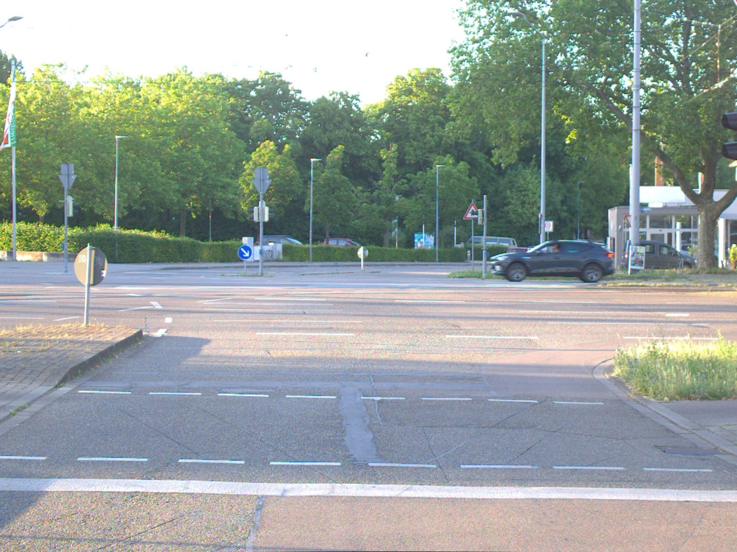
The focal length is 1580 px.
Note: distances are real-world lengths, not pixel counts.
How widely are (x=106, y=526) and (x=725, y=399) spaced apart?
9.28 metres

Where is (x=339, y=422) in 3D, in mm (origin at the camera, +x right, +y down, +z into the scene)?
(-263, 1301, 14122)

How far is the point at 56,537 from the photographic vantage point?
8.47 meters

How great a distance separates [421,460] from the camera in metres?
11.9

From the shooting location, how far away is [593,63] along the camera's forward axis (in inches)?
2501

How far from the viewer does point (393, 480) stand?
35.3 feet

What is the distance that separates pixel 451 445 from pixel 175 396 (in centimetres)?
396

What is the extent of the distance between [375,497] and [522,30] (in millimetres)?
57799

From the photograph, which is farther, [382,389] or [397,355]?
[397,355]

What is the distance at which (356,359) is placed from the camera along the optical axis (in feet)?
67.6

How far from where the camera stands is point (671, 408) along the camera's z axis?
52.6ft

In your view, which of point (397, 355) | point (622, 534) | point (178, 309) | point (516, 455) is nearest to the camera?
point (622, 534)

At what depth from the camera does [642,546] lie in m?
8.49

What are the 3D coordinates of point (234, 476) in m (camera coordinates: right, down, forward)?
(-0.91, 1.36, 10.75)

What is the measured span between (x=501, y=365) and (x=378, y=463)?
29.8ft

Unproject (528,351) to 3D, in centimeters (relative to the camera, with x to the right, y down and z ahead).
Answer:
(232, 109, 2290)

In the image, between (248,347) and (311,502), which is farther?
(248,347)

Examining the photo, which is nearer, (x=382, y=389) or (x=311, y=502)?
(x=311, y=502)

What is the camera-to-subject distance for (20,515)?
9082mm

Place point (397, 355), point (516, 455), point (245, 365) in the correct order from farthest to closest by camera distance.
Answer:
point (397, 355), point (245, 365), point (516, 455)

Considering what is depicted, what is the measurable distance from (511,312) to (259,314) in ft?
16.9

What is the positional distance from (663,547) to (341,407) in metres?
6.96

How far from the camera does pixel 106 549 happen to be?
8119 mm
